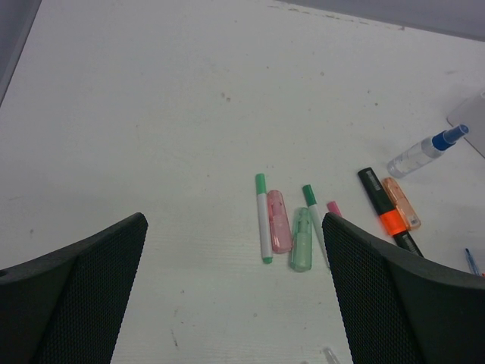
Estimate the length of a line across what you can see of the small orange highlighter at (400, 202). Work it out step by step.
Physical span ≈ 8.4 cm
Edge pixels: (387, 178), (415, 228)
Span in the image = √((415 - 387)² + (228 - 178)²) = 57 px
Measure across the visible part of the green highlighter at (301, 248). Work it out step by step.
Physical span ≈ 8.6 cm
Edge pixels: (300, 271), (305, 208)
Span in the image = √((305 - 300)² + (271 - 208)²) = 63 px
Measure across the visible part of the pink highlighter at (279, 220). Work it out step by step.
Physical span ≈ 8.5 cm
Edge pixels: (276, 190), (283, 252)
Span in the image = √((283 - 276)² + (252 - 190)²) = 62 px
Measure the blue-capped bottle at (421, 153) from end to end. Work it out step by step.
Physical span ≈ 12.9 cm
Edge pixels: (389, 172), (468, 127)
Span in the image = √((468 - 389)² + (172 - 127)²) = 91 px
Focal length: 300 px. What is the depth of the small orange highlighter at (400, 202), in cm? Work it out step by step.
Depth = focal length · physical span / span in the image = 300 · 8.4 / 57 = 44.2 cm
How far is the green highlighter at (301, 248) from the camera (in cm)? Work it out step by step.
Depth = focal length · physical span / span in the image = 300 · 8.6 / 63 = 41.0 cm
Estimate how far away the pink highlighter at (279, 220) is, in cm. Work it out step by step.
Depth = focal length · physical span / span in the image = 300 · 8.5 / 62 = 41.1 cm
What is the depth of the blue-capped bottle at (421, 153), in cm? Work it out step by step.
Depth = focal length · physical span / span in the image = 300 · 12.9 / 91 = 42.5 cm
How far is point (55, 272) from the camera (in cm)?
8.0
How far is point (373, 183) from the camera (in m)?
0.441
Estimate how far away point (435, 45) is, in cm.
60.0
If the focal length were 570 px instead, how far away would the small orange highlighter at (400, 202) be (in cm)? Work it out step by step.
Depth = focal length · physical span / span in the image = 570 · 8.4 / 57 = 84.0 cm
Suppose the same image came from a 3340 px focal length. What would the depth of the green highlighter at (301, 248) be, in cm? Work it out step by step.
Depth = focal length · physical span / span in the image = 3340 · 8.6 / 63 = 455.9 cm
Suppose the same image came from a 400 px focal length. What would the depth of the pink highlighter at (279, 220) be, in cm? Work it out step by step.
Depth = focal length · physical span / span in the image = 400 · 8.5 / 62 = 54.8 cm
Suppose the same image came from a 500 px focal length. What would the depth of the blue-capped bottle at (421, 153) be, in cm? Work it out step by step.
Depth = focal length · physical span / span in the image = 500 · 12.9 / 91 = 70.9 cm
